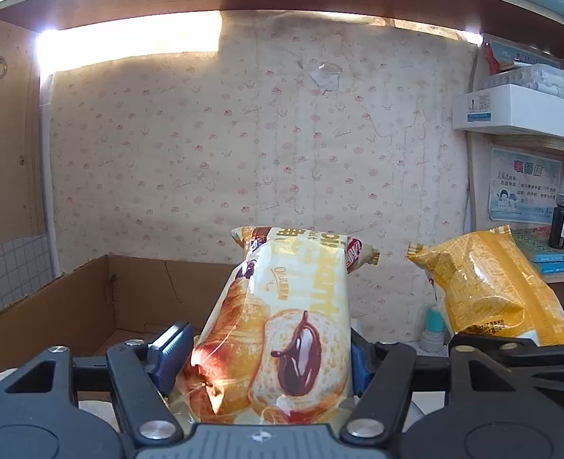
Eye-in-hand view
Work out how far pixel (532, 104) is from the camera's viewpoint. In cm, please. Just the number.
24.7
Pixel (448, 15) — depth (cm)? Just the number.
32.0
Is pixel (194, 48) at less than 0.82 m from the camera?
Yes.
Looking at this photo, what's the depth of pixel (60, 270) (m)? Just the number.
0.441
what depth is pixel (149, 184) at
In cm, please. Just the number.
41.2
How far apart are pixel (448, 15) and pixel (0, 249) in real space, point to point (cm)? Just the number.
59.2
